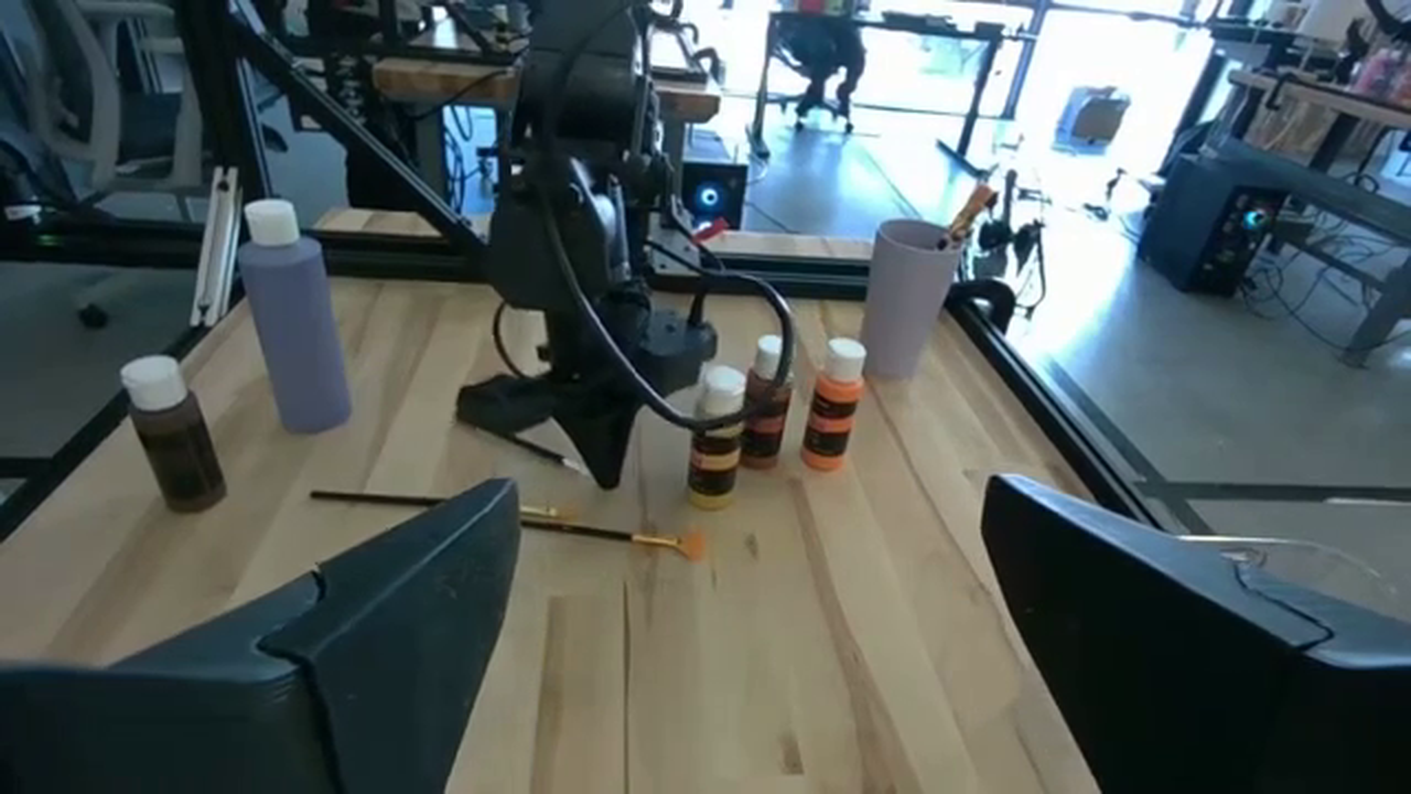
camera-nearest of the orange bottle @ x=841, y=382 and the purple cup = The orange bottle
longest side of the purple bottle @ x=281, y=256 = 0.166 meters
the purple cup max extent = 0.142 meters
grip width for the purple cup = 0.065 meters
